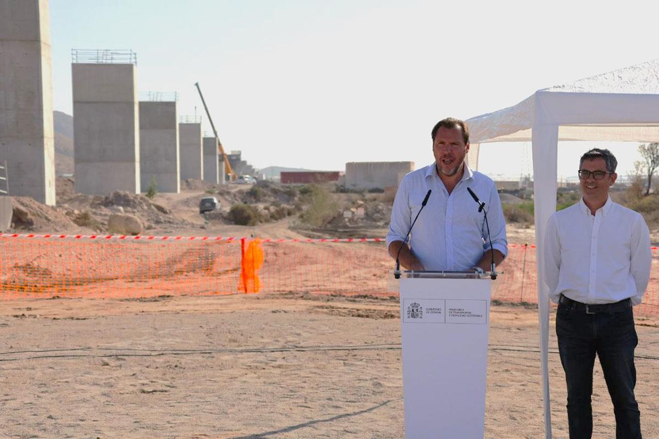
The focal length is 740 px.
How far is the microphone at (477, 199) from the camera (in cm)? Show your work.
Opposite edges: (469, 187), (481, 212)
Actual span parallel to the image plane ≈ 16.0 cm
Span in pixels = √((481 - 469)² + (212 - 187)²) = 28 px
Depth = focal length · actual span / span in pixels = 740 · 16.0 / 28 = 422.9 cm
